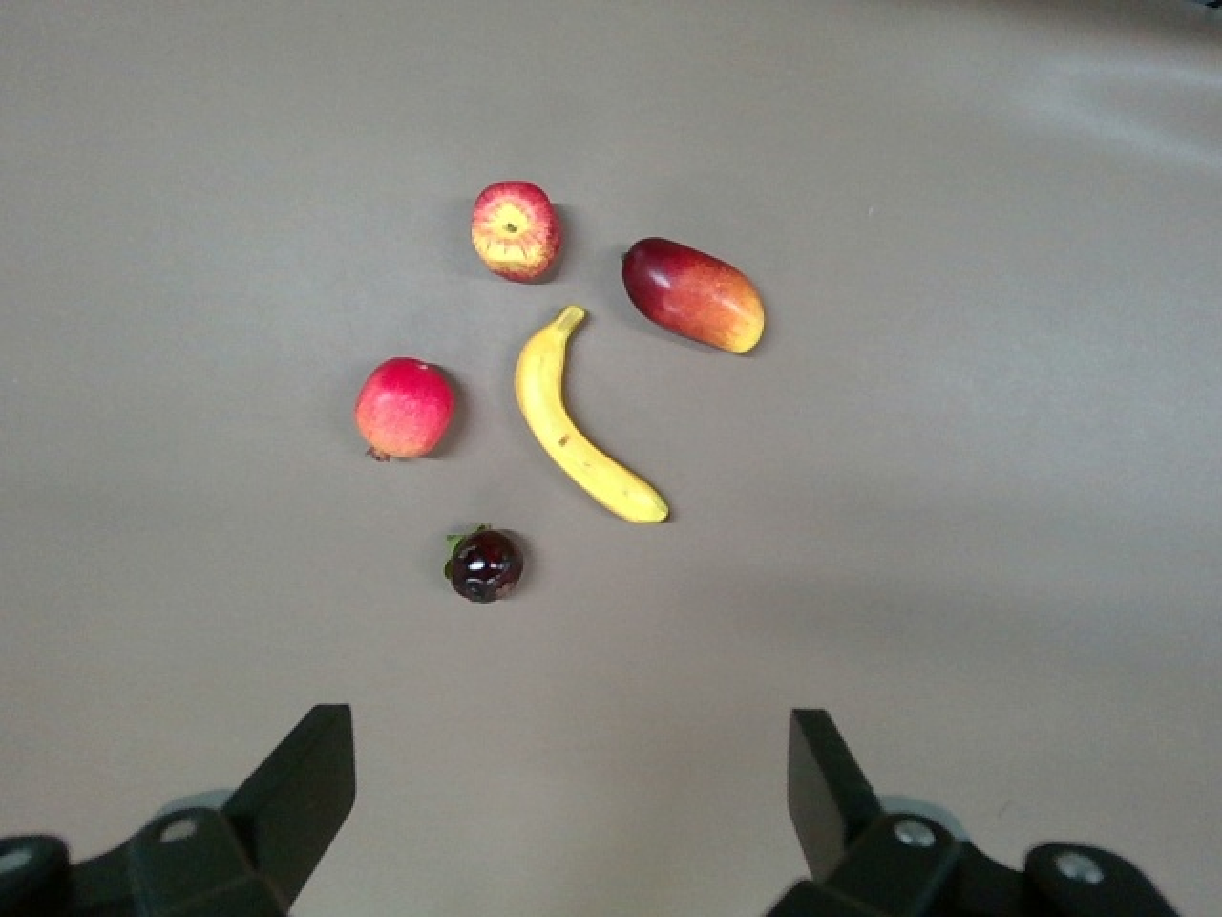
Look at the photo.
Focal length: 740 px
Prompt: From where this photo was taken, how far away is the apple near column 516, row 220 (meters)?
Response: Relative to the camera, the apple near column 516, row 220 sits at a depth of 0.553m.

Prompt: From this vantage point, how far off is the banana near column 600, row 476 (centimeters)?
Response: Seen from the camera, the banana near column 600, row 476 lies at a depth of 59.8cm.

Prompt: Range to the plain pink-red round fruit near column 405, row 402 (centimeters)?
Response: The estimated depth of the plain pink-red round fruit near column 405, row 402 from the camera is 56.8cm.

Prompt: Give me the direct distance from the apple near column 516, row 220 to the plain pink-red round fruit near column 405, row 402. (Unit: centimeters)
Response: Between the apple near column 516, row 220 and the plain pink-red round fruit near column 405, row 402, the distance is 16.1cm.

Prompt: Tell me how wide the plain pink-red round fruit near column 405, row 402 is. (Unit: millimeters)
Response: Edge to edge, the plain pink-red round fruit near column 405, row 402 spans 71mm.

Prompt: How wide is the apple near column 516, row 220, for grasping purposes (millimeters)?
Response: The physical width of the apple near column 516, row 220 comes out to 66mm.

